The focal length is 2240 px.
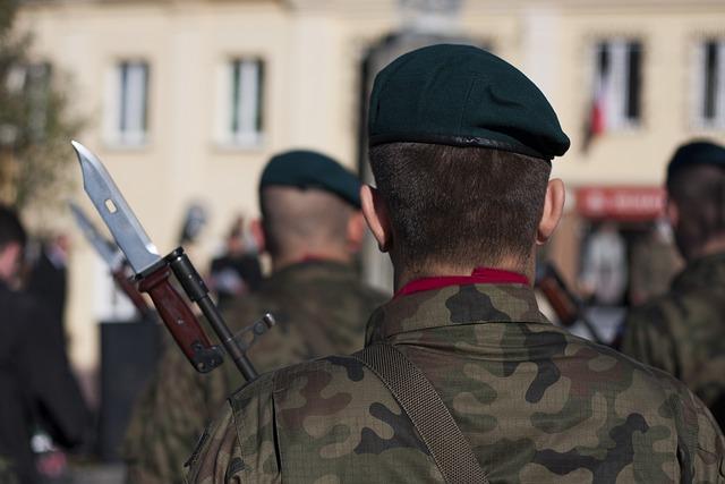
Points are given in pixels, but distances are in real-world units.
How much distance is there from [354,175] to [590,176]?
107 ft

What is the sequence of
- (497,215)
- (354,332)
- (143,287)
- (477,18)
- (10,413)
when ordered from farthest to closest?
(477,18) → (10,413) → (354,332) → (143,287) → (497,215)

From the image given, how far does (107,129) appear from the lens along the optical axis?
43.4m

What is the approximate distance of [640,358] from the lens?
6659mm

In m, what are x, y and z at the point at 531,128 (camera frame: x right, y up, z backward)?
(0.25, 0.17, -3.31)

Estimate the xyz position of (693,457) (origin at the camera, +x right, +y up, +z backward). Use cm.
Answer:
(49, -32, -334)

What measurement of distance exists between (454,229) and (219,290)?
17.1 m

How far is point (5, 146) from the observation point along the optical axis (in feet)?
118

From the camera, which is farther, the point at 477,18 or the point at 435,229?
the point at 477,18

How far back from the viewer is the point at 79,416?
25.7ft

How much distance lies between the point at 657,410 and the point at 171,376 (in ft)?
9.30

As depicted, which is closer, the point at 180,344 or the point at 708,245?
the point at 180,344

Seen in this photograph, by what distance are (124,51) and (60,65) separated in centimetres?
127

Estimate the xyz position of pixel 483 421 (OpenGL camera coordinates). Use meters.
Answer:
(0.17, -0.26, -3.21)

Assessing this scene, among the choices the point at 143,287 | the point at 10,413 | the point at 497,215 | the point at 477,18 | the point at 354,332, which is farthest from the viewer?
the point at 477,18

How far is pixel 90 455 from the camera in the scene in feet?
58.3

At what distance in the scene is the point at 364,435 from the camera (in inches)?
127

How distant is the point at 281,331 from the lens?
19.8 ft

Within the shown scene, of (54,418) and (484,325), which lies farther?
(54,418)

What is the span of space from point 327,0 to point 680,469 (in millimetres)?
37618

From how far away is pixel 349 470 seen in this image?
3218 mm

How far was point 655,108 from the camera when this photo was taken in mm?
38338

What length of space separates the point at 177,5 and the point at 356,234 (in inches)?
1416
